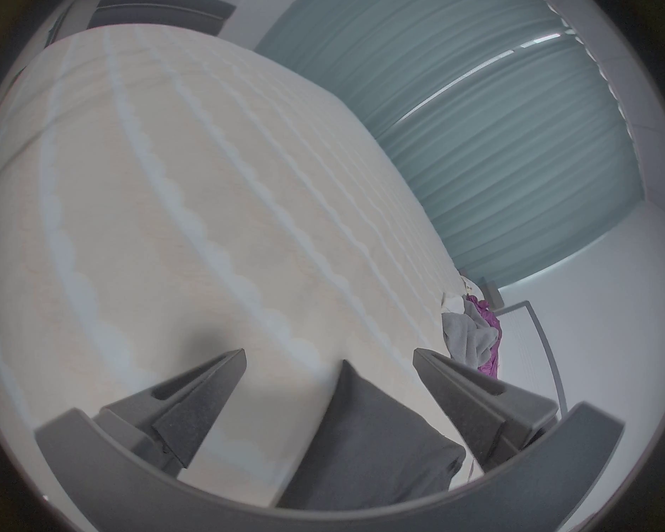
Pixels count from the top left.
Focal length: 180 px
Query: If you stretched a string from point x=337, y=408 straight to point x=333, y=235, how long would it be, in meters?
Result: 0.163 m.
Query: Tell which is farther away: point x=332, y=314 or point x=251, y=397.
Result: Point x=332, y=314.
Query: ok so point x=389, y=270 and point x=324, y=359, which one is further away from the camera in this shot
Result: Point x=389, y=270.
